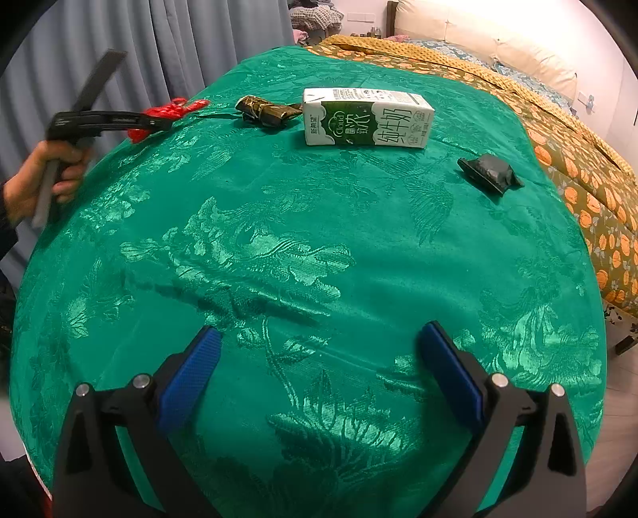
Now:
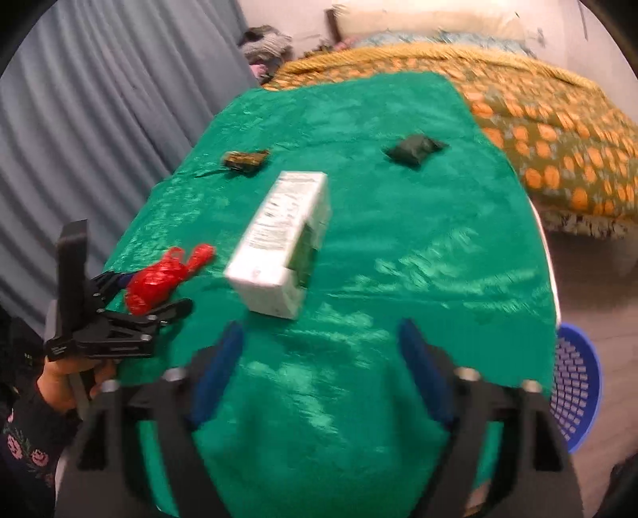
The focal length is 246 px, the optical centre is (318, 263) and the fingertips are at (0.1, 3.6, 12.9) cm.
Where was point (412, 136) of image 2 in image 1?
[490, 157]
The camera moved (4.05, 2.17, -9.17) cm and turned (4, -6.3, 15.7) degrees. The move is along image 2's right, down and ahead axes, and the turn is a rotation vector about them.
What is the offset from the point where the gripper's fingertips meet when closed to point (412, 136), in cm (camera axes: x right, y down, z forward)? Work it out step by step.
Match in image 1: (490, 157)
Lens distortion: too large to triangulate
Depth ~ 26.2 cm
Right of the camera ~ 11.8 cm
Down from the camera ~ -15.9 cm
From the fingertips = (right, down, depth) - fingertips = (11.8, -15.9, 26.2) - (0.1, 3.6, 12.9) = (11.7, -19.5, 13.3) cm
Is that point where the fingertips would close? no
